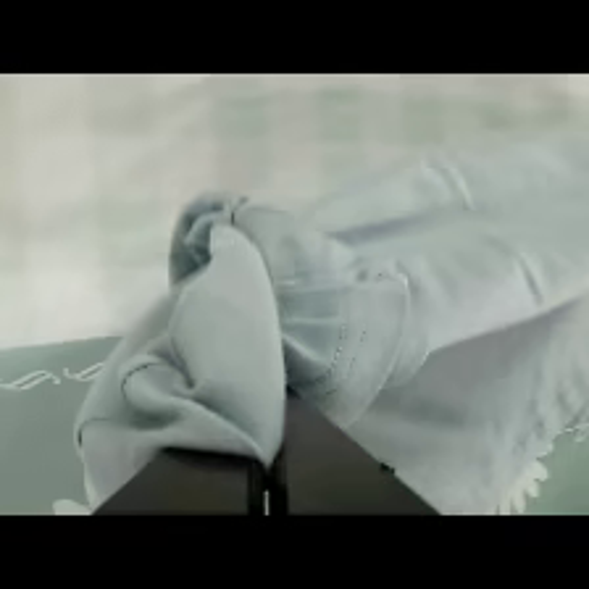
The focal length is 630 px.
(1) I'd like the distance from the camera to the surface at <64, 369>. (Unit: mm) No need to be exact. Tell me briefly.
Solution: Looks like 341 mm.
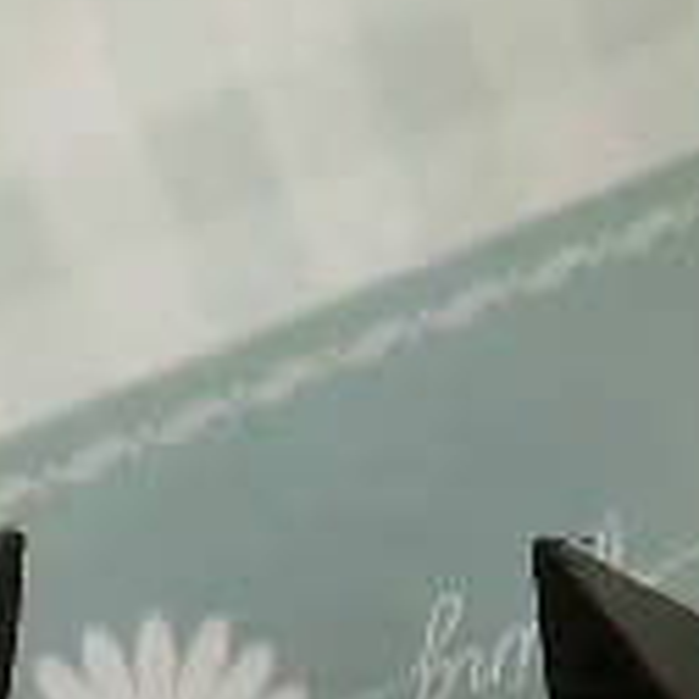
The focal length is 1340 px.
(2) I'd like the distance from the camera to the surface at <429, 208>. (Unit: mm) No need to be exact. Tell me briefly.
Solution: Looks like 462 mm.
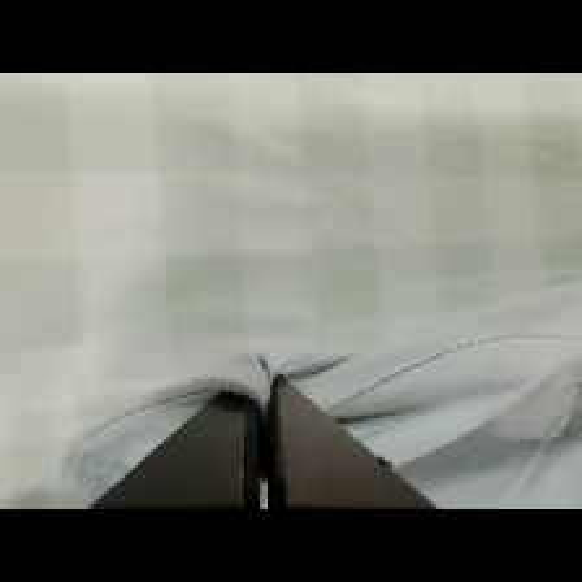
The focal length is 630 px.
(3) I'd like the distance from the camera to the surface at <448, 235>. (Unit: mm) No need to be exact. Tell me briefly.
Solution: Looks like 355 mm.
